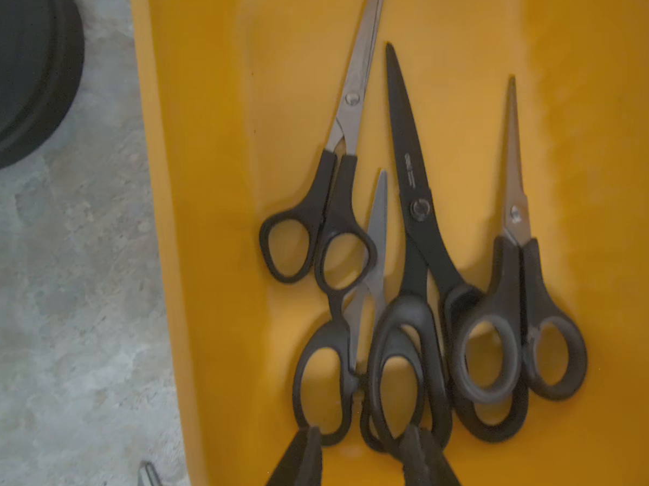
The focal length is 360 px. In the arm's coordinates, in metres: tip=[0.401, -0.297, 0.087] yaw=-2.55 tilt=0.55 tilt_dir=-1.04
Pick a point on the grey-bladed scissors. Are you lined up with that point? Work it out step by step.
Grey-bladed scissors: pixel (337, 334)
Spot straight below the gripper: (365, 364)
Error right in the image ≈ -0.012 m
Error up in the image ≈ 0.011 m
Image right, in the arm's axes = (cos(yaw), sin(yaw)) = (cos(-2.55), sin(-2.55)) = (-0.830, -0.558)
Image up, in the arm's axes = (-sin(yaw), cos(yaw)) = (0.558, -0.830)
Move = error right · image right + error up · image up = -0.012 · (-0.830, -0.558) + 0.011 · (0.558, -0.830) = (0.016, -0.002) m
Target = tip + move = (0.401, -0.297) + (0.016, -0.002) = (0.417, -0.299) m
Length of the move = √(0.016² + (-0.002)²) = 0.016 m
Lined up (within 0.02 m)? 0.016 < 0.02, so yes
